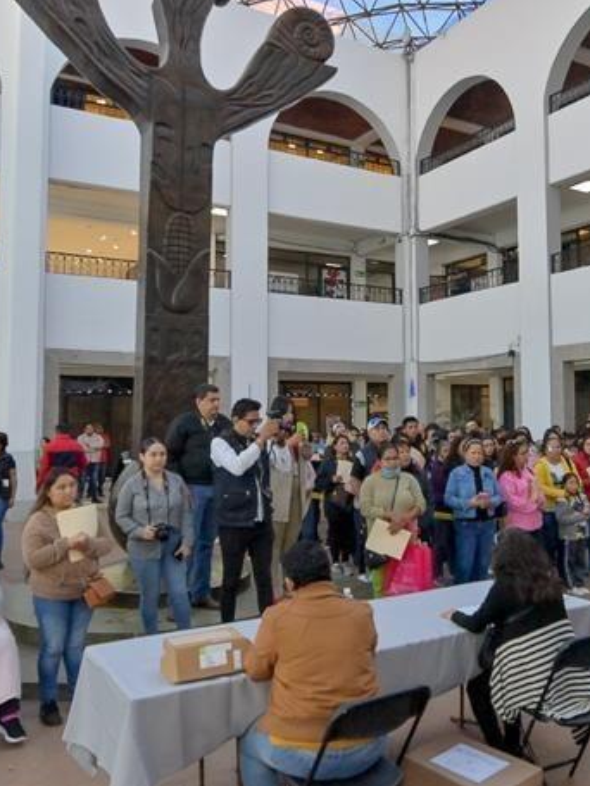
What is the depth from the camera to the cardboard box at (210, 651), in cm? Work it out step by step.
Opposite edges: (161, 662), (247, 647)
Real size across the line of sight ≈ 34.9 cm
Apparent size = sqrt((247 - 161)^2 + (662 - 647)^2) = 87 px
Focal length ≈ 780 px
Distance = focal length * real size / apparent size = 780 * 34.9 / 87 = 312.9 cm
